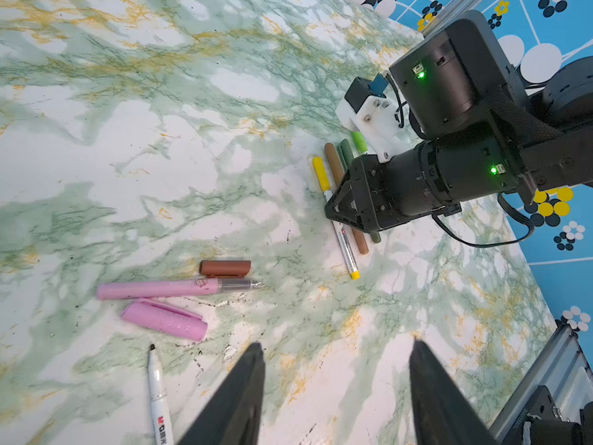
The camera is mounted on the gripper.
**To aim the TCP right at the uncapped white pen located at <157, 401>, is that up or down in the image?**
Down

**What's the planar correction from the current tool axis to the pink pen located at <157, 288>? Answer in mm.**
Left 131 millimeters, down 82 millimeters

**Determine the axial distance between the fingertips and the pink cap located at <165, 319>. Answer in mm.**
97 millimeters

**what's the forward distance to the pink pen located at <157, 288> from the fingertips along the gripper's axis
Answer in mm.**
111 millimeters

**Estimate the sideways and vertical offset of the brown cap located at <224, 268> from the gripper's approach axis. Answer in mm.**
Left 93 millimeters, down 93 millimeters

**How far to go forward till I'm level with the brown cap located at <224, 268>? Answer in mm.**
143 millimeters

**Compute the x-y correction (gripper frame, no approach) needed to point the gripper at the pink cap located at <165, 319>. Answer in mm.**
Left 122 millimeters, down 96 millimeters

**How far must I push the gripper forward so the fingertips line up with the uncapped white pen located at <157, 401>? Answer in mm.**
62 millimeters

